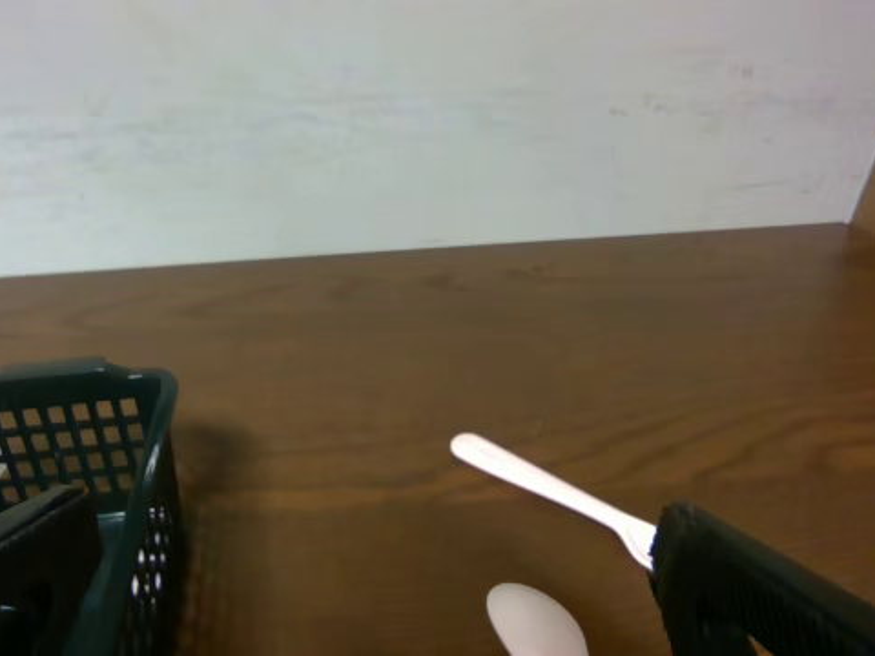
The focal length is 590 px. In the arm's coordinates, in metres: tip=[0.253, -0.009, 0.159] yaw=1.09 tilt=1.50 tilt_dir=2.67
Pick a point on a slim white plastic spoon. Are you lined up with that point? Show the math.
Slim white plastic spoon: at (474, 449)
Where the gripper would land, going straight down: below the image
Error right in the image ≈ 0.045 m
Error up in the image ≈ 0.210 m
Image right, in the arm's axes = (cos(yaw), sin(yaw)) = (cos(1.09), sin(1.09)) = (0.462, 0.887)
Image up, in the arm's axes = (-sin(yaw), cos(yaw)) = (-0.887, 0.462)
Move = error right × image right + error up × image up = 0.045 × (0.462, 0.887) + 0.210 × (-0.887, 0.462) = (-0.165, 0.137) m
Goal = tip + move = (0.253, -0.009) + (-0.165, 0.137) = (0.088, 0.128) m
Length of the move = √((-0.165)² + 0.137²) = 0.214 m
Lined up (within 0.02 m)? 0.214 ≥ 0.02, so no
